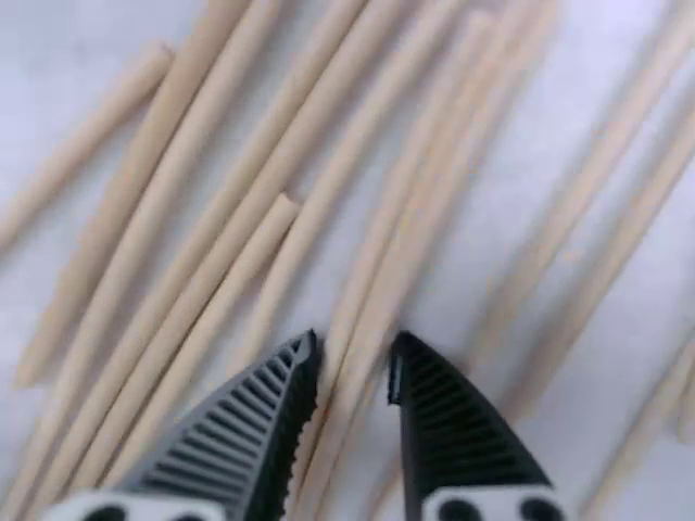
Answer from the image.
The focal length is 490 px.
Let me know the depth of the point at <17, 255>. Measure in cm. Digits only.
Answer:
12.0
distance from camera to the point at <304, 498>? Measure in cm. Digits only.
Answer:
14.4
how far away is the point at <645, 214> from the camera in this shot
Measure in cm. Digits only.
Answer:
11.2
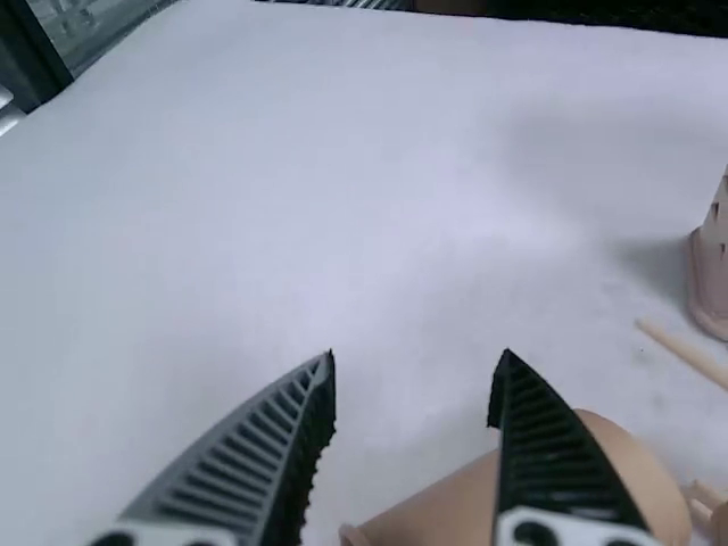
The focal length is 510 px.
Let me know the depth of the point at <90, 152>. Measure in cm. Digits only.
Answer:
37.8
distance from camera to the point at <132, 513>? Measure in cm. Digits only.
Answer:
7.8
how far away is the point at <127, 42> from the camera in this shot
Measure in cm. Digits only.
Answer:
48.5
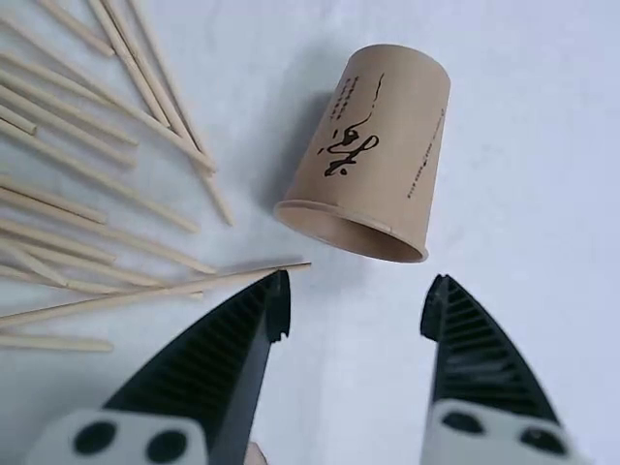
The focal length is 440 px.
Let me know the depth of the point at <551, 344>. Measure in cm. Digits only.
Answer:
27.2
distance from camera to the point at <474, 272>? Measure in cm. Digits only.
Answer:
26.1
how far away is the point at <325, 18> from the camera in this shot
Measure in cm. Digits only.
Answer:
24.1
